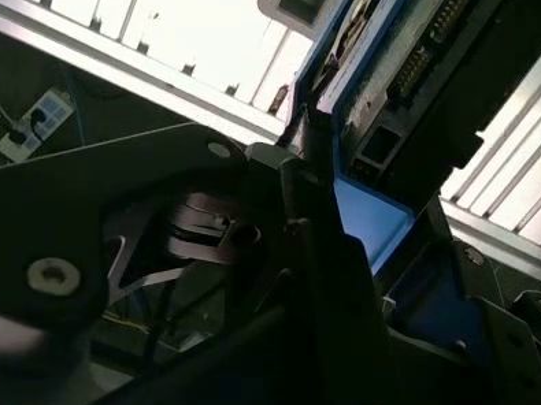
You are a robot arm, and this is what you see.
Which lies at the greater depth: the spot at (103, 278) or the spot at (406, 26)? the spot at (406, 26)
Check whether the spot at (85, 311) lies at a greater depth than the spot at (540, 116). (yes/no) no
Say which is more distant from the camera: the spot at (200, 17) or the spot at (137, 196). the spot at (200, 17)
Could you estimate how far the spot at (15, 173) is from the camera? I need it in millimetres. approx. 88 millimeters
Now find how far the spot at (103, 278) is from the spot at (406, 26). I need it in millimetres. approx. 98 millimeters
